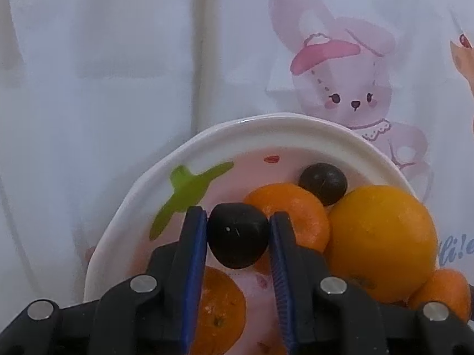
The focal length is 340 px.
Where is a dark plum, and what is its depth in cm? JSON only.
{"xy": [238, 235], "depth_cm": 11.2}
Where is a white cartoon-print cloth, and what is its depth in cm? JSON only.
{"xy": [67, 27], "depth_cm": 14.3}
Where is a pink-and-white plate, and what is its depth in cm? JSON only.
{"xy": [146, 199], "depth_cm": 13.0}
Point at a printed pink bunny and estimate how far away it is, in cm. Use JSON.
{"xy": [337, 86], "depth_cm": 19.8}
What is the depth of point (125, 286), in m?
0.076
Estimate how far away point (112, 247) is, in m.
0.120
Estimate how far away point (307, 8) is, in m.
0.209
